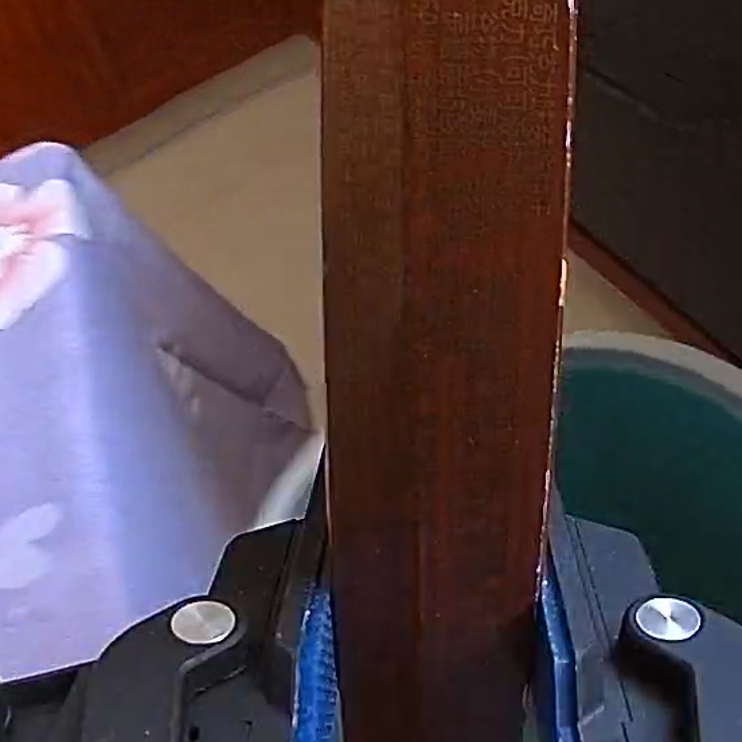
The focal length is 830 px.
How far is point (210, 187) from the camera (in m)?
1.305
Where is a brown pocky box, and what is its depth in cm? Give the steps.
Position in the image: (445, 268)
Edges: (323, 315), (561, 321)
Apparent size = sqrt((561 - 323)^2 + (321 - 315)^2) = 238 px
Physical size: about 2.2 cm
Distance from the camera = focal length * physical size / apparent size = 830 * 2.2 / 238 = 7.7 cm
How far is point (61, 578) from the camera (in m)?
0.259
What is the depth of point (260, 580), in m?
0.088
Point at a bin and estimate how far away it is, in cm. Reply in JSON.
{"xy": [713, 468], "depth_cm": 34.8}
